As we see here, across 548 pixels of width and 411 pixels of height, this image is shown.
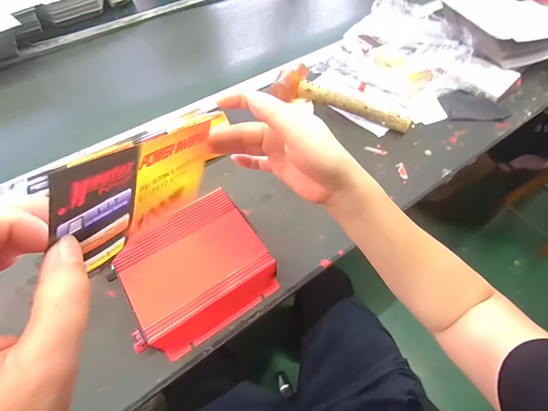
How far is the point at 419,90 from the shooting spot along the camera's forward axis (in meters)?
0.596

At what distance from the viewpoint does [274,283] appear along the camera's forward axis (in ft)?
1.388

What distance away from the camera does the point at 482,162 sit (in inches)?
42.34

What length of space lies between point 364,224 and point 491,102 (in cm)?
52.6

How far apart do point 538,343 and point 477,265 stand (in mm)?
1302

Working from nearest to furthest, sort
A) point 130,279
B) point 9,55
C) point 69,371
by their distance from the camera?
point 69,371
point 130,279
point 9,55

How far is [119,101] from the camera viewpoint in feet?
3.455

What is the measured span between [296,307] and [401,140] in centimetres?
48.0

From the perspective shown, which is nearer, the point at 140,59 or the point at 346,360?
the point at 346,360

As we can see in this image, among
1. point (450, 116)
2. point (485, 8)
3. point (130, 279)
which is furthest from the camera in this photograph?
point (485, 8)

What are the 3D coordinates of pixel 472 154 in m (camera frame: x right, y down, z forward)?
(0.372, -0.095, 0.562)

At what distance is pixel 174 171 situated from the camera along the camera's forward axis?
226 millimetres

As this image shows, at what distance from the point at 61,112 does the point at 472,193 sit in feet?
5.037

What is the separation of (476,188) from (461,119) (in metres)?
0.802

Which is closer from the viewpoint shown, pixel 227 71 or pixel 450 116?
pixel 450 116

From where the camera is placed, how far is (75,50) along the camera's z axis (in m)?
0.885

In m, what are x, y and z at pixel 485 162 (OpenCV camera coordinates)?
(0.757, -0.154, 1.069)

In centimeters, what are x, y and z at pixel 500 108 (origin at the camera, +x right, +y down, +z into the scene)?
(45.4, -19.3, 59.7)

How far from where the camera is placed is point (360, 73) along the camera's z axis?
674 mm

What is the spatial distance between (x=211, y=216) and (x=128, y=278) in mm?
129

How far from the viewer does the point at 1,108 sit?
0.812 metres

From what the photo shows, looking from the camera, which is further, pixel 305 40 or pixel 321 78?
pixel 305 40

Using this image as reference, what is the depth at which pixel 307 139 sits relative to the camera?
24.5cm
